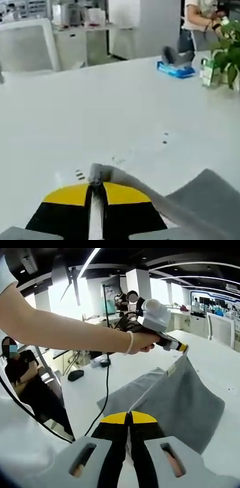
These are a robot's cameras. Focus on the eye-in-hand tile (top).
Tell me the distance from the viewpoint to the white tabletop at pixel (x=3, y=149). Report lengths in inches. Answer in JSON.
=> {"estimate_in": 14.7}
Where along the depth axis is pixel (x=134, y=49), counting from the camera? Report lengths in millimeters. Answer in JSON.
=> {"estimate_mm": 3236}
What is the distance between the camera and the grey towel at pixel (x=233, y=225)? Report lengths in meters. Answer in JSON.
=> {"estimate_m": 0.236}
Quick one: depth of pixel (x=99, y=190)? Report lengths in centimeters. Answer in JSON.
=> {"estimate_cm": 11.4}
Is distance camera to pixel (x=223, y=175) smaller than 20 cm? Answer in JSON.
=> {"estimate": false}
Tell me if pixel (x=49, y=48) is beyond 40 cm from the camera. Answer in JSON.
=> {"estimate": true}
